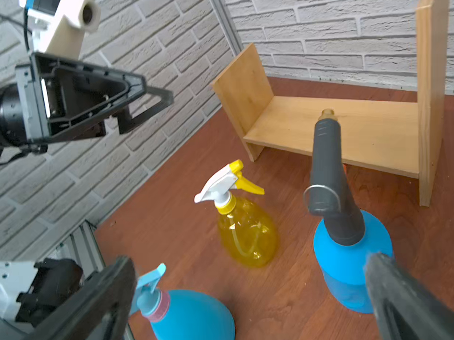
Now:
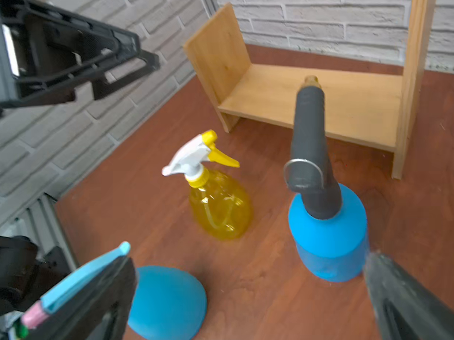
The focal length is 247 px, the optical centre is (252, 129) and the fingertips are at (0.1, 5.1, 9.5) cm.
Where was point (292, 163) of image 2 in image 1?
[310, 188]
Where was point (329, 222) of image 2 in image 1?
[353, 248]
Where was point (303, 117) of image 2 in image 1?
[321, 147]
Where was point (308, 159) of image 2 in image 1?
[326, 185]
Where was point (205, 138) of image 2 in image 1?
[232, 167]
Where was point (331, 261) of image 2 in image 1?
[357, 289]
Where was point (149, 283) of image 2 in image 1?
[178, 305]
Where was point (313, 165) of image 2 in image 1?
[330, 190]
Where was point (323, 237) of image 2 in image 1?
[348, 263]
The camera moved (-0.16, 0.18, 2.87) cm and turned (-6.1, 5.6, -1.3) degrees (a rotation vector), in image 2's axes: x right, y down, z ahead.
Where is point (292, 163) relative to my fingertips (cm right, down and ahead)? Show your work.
In image 1: (310, 188)
Lens distortion: small
Without the rotation = (310, 188) rotated by (6.1, -5.6, 1.3) degrees = (283, 161)
Shift in x = 283 - 292 = -9 px, too small to triangulate
Estimated depth ≈ 19.4 cm
Right of the camera ≈ 3.1 cm
Down from the camera ≈ 2.5 cm
From the fingertips = (right, down, depth) - fingertips = (3.1, 2.5, 19.4) - (0.1, 5.1, 9.5) = (3.0, -2.6, 9.9) cm
Between the fingers? no
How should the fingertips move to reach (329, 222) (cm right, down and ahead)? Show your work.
In image 1: (353, 248)
Lens distortion: small
Without the rotation = (353, 248) rotated by (6.1, -5.6, 1.3) degrees = (320, 216)
Shift in x = 320 - 329 = -9 px, too small to triangulate
Estimated depth ≈ 28.4 cm
Right of the camera ≈ 8.8 cm
Down from the camera ≈ 10.0 cm
From the fingertips = (right, down, depth) - fingertips = (8.8, 10.0, 28.4) - (0.1, 5.1, 9.5) = (8.7, 4.9, 18.9) cm
Between the fingers? no
